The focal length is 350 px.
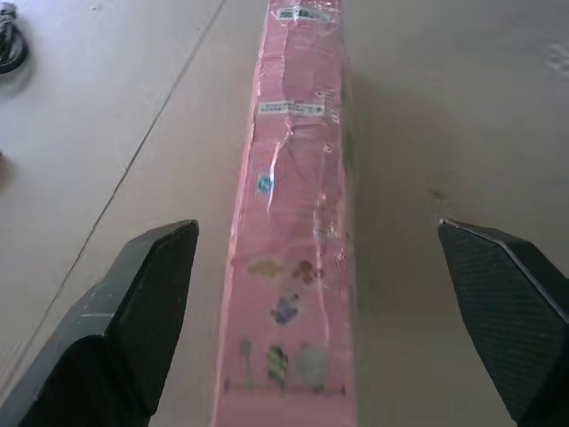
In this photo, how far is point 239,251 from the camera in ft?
0.430

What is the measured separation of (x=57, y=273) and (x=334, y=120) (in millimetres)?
170

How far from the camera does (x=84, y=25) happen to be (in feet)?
0.975

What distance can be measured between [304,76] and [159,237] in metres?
0.124

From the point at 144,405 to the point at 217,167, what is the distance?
17.1 centimetres

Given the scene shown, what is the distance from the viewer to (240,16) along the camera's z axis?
30.0 cm

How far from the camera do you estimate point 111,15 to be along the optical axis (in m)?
0.304

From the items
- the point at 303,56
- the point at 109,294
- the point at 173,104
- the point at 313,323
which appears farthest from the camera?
the point at 173,104

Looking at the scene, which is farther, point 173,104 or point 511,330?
point 173,104

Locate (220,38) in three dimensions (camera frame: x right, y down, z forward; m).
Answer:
(-0.052, -0.145, 0.286)

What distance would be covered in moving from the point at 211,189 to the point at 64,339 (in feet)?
0.536

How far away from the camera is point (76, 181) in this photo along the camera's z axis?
0.220 meters

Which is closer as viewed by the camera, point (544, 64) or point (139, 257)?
point (139, 257)

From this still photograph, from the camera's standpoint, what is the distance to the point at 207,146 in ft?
0.758

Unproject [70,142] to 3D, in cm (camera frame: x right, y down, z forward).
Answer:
(-14.5, -4.9, 23.5)

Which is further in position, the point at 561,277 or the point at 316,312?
the point at 316,312

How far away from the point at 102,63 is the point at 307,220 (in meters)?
0.239

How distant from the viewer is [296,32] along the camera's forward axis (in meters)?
0.191

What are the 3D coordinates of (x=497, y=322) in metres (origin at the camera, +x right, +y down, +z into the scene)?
(0.046, 0.023, 0.075)

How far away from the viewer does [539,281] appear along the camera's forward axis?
6.5cm

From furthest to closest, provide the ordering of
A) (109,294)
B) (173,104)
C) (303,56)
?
(173,104), (303,56), (109,294)

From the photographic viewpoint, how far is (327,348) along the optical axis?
11.2cm

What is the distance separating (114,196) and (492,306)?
0.207 m
